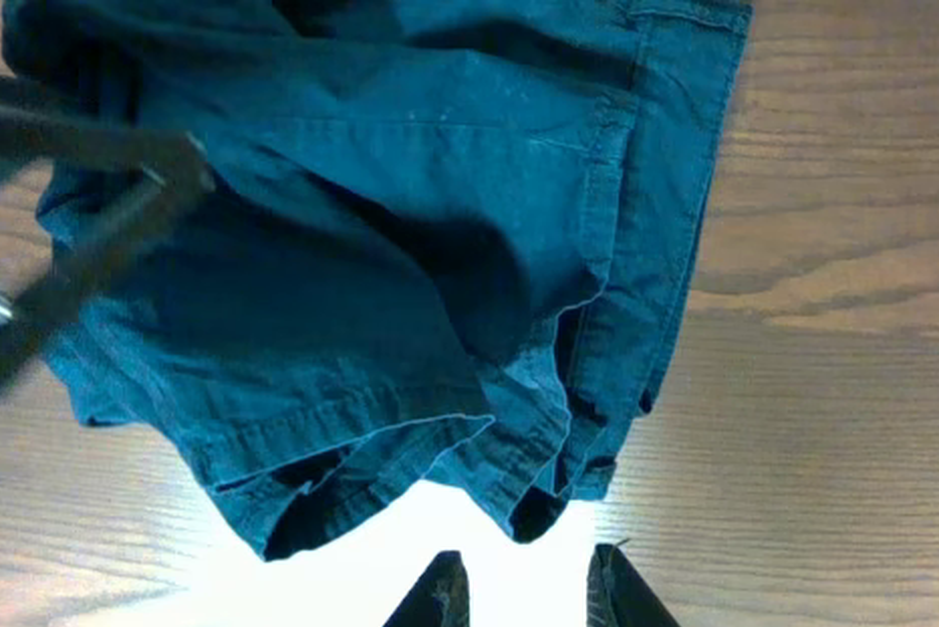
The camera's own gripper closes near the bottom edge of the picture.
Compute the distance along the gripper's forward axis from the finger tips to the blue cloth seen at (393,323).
14.4 centimetres
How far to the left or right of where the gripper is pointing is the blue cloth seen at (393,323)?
left: 4.7 centimetres
